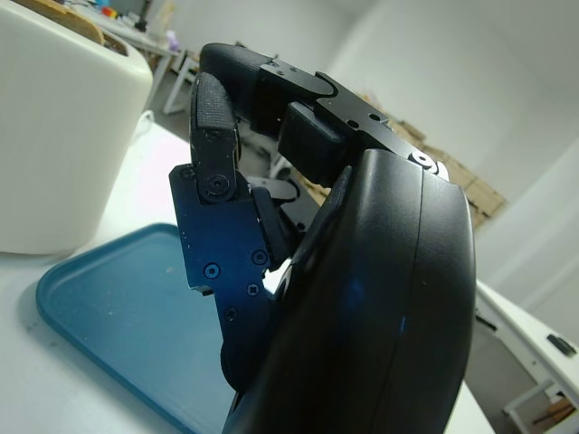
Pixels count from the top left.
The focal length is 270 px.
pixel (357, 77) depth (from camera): 287.6cm.
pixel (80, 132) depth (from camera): 18.0cm.
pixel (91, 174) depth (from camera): 20.5cm.
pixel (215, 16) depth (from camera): 288.2cm.
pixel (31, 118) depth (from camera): 15.9cm.
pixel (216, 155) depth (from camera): 8.0cm.
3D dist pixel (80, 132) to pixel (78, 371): 15.2cm.
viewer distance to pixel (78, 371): 16.4cm.
